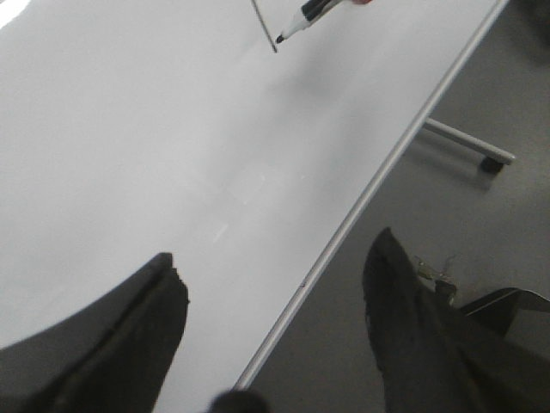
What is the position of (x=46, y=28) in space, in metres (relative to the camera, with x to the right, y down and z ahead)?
(-0.149, -0.103, 0.277)

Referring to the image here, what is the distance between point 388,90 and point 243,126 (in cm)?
19.2

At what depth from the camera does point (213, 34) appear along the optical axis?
34.2 centimetres

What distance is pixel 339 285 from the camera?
115.4 cm

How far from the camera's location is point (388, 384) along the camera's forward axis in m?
0.10

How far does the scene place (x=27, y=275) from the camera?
0.957ft

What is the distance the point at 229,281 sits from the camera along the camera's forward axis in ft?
1.30

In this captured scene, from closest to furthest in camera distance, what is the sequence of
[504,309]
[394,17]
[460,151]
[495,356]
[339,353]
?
[495,356] → [394,17] → [504,309] → [339,353] → [460,151]

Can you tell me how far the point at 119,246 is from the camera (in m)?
0.33

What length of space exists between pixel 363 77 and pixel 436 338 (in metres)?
0.40

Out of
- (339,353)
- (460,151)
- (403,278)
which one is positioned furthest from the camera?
(460,151)

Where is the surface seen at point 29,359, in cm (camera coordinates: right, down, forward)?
(-4.0, 2.8, 6.9)

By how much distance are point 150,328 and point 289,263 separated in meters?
0.35

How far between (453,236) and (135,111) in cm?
105.9

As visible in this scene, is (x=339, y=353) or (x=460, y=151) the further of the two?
(x=460, y=151)

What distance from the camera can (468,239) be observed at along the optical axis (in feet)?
3.81

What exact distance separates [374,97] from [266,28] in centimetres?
15.5

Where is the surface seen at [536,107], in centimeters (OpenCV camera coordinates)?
(78.6, -24.1, 128.0)

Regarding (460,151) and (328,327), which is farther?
(460,151)

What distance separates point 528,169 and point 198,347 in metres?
1.16

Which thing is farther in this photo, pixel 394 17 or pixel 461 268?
pixel 461 268

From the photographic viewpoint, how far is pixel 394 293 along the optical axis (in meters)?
0.10

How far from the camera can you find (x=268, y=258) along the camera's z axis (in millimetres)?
420
